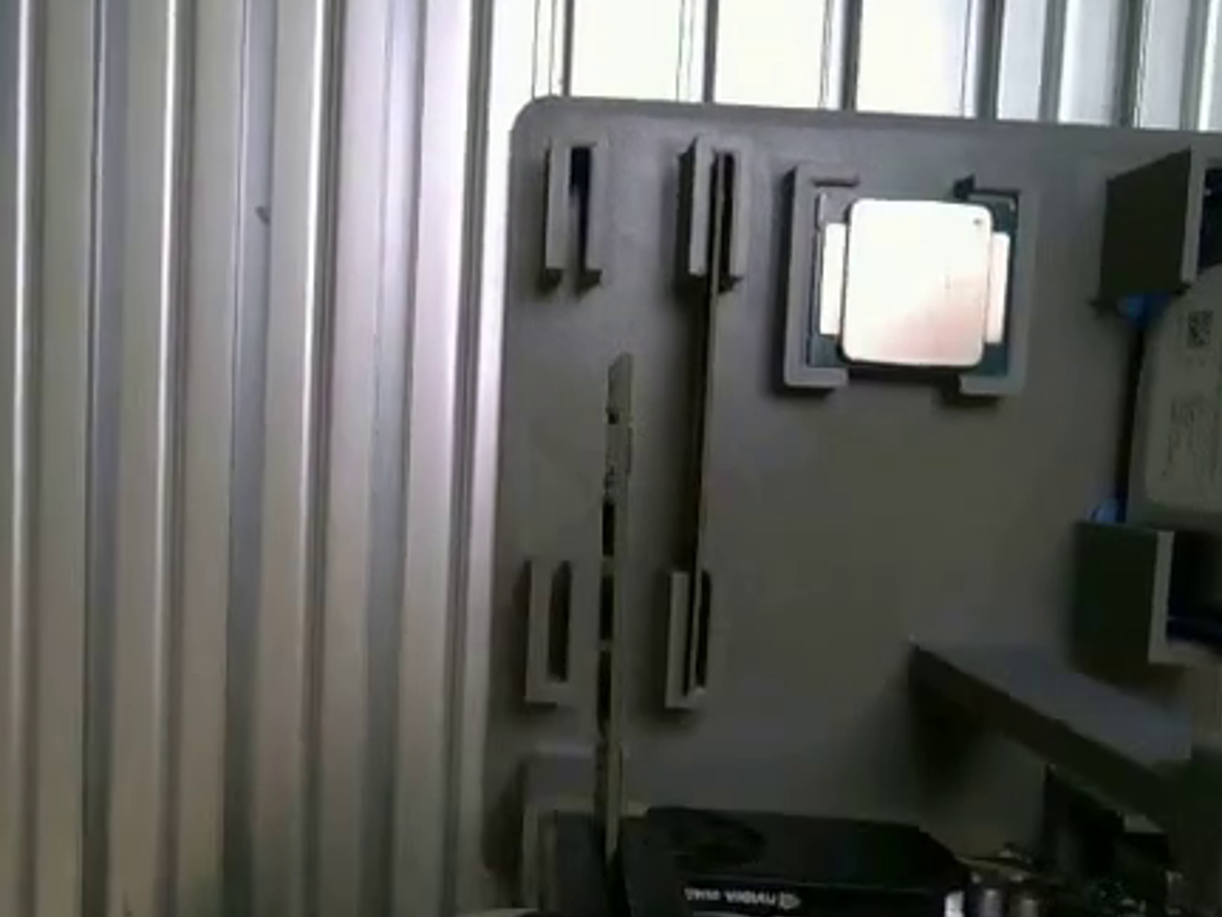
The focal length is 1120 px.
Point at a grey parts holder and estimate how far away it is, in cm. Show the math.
Location: (779, 530)
Edge pixels: (501, 450), (1114, 494)
Size in the image = sqrt((1114 - 501)**2 + (494 - 450)**2) = 615 px
Physical size ~ 17.0 cm
Distance = focal length * physical size / size in the image = 1120 * 17.0 / 615 = 31.0 cm
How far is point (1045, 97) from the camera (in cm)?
30.6
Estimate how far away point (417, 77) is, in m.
0.303
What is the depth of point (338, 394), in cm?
30.7
